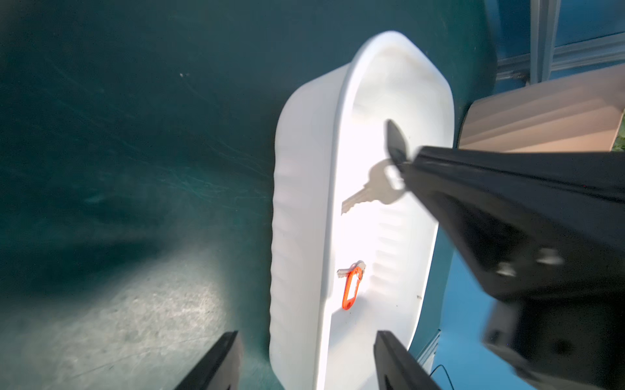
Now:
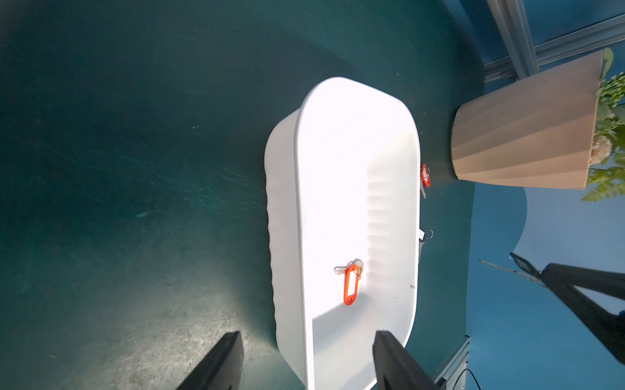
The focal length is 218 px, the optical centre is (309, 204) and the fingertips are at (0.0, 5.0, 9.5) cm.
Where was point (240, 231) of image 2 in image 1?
[236, 227]
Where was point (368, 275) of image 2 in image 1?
[371, 278]
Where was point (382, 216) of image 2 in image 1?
[396, 218]
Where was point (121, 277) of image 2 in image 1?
[57, 289]
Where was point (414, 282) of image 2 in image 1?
[421, 292]
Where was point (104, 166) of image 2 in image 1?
[23, 116]
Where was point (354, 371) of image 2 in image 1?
[350, 384]
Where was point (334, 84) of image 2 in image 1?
[392, 40]
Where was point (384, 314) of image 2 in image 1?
[384, 322]
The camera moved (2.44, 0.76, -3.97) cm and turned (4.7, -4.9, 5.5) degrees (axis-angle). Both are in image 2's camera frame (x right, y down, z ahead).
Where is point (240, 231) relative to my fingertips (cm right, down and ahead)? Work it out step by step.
Match in image 1: (236, 227)
Lens distortion: small
Without the rotation = (236, 227) rotated by (-4.7, 4.9, -5.5) degrees = (259, 250)
Disparity in x = 259 - 240 = 19 px
Pixels from centre = 259 - 309 = -50 px
Depth = (focal length × move right - pixels from centre × move ahead) / disparity = (218 × 2.44 - (-50) × (-3.97)) / 19 = (531.92 - 198.5) / 19 = 333.42 / 19 = 17.5 cm
Right of the camera ≈ -5.6 cm
Down from the camera ≈ 2.0 cm
From the fingertips = (right, down, depth) - fingertips = (-5.6, 2.0, 17.5) - (0.0, 5.0, 9.5) = (-5.6, -3.0, 8.0) cm
Between the fingers? no
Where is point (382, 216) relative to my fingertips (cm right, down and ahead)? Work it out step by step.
Match in image 1: (396, 218)
Lens distortion: small
Without the rotation = (396, 218) rotated by (-4.7, 4.9, -5.5) degrees = (421, 227)
Disparity in x = 421 - 382 = 39 px
Pixels from centre = 421 - 309 = 112 px
Depth = (focal length × move right - pixels from centre × move ahead) / disparity = (218 × 2.44 - 112 × (-3.97)) / 39 = (531.92 - (-444.64)) / 39 = 976.56 / 39 = 25.0 cm
Right of the camera = (x - centre x) × depth / focal length = (382 - 309) × 25.0 / 218 = 8.4 cm
Down from the camera = (y - centre y) × depth / focal length = (216 - 204) × 25.0 / 218 = 1.4 cm
From the fingertips = (right, down, depth) - fingertips = (8.4, 1.4, 25.0) - (0.0, 5.0, 9.5) = (8.4, -3.6, 15.5) cm
Between the fingers? no
